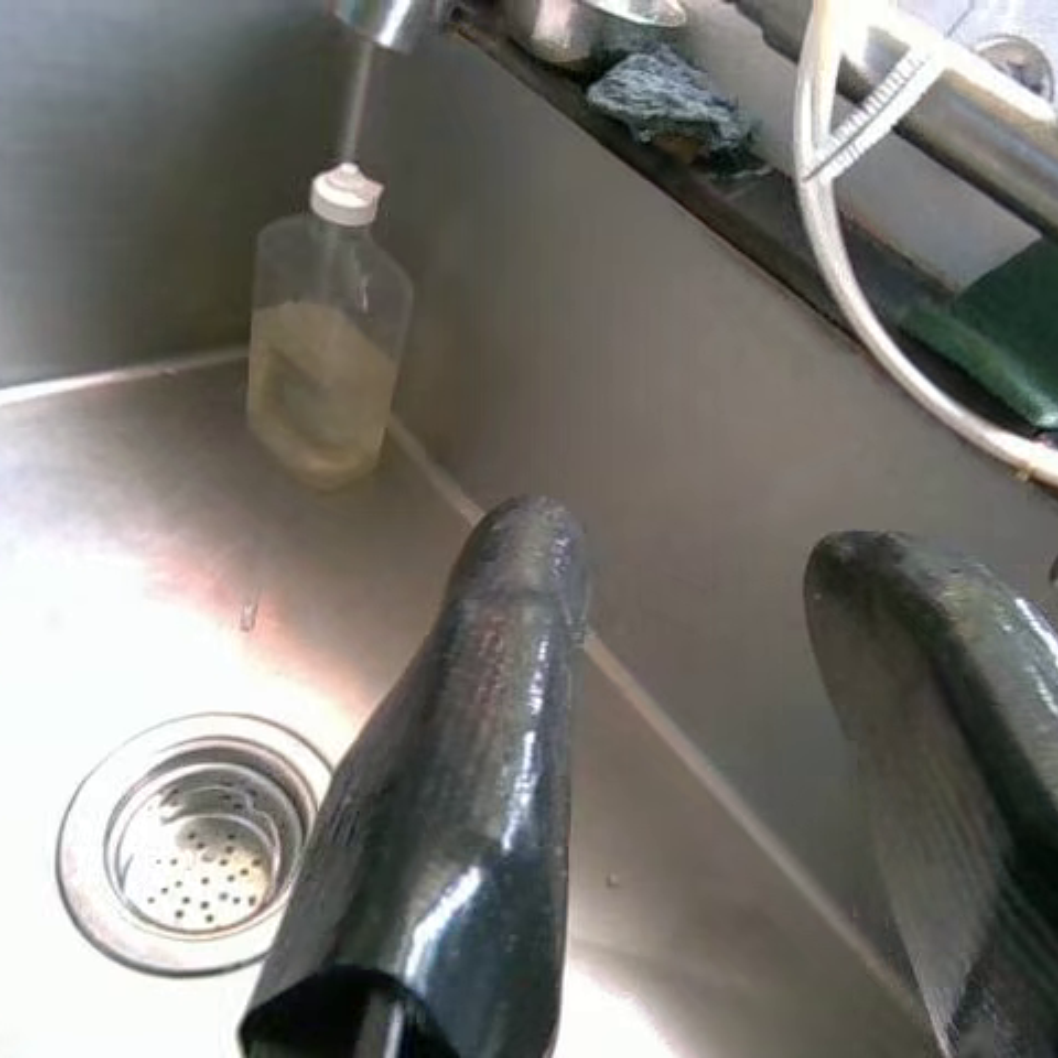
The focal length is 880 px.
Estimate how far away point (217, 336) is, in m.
0.514
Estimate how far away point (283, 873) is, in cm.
36.3
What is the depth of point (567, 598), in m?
0.076
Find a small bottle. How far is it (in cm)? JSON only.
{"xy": [333, 298], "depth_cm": 42.4}
